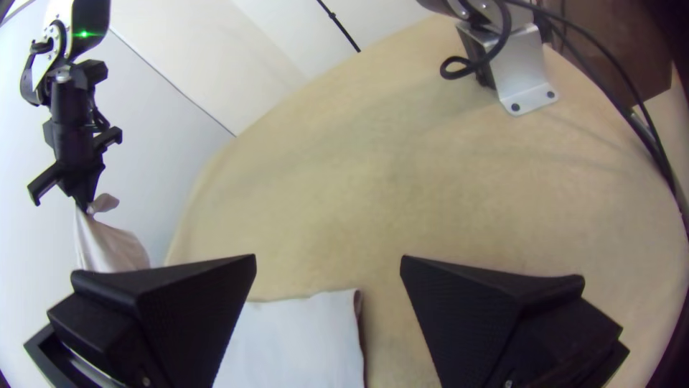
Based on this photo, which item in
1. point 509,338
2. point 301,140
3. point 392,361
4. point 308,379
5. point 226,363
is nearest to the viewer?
point 509,338

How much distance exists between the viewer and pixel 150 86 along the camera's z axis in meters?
0.663

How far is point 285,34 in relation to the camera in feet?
4.584

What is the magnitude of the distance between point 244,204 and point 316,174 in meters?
0.131

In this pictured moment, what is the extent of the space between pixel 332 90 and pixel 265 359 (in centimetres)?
36.1

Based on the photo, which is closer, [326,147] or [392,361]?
[392,361]

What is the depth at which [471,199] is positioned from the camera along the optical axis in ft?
0.465

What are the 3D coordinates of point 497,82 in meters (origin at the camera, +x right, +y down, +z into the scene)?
(0.137, -0.093, 0.148)

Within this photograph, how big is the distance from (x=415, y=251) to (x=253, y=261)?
0.101m

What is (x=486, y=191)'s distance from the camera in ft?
0.449

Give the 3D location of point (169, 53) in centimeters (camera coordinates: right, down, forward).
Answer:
(-66.8, -61.6, 75.8)

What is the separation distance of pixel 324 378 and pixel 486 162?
18.6 centimetres

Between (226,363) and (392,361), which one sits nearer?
(392,361)

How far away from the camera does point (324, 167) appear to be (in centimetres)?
26.1

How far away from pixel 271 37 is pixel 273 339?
1766 millimetres

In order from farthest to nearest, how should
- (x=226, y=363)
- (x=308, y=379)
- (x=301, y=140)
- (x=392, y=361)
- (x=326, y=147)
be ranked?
(x=301, y=140), (x=326, y=147), (x=226, y=363), (x=308, y=379), (x=392, y=361)

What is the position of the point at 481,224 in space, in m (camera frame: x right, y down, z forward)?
(0.094, 0.016, 0.130)

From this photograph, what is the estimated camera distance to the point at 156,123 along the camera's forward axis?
67.0cm

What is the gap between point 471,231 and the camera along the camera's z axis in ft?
0.434

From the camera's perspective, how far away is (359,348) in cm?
13.4

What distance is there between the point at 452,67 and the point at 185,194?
77.6cm

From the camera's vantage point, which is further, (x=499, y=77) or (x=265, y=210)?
(x=265, y=210)

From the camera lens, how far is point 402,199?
17.8 centimetres
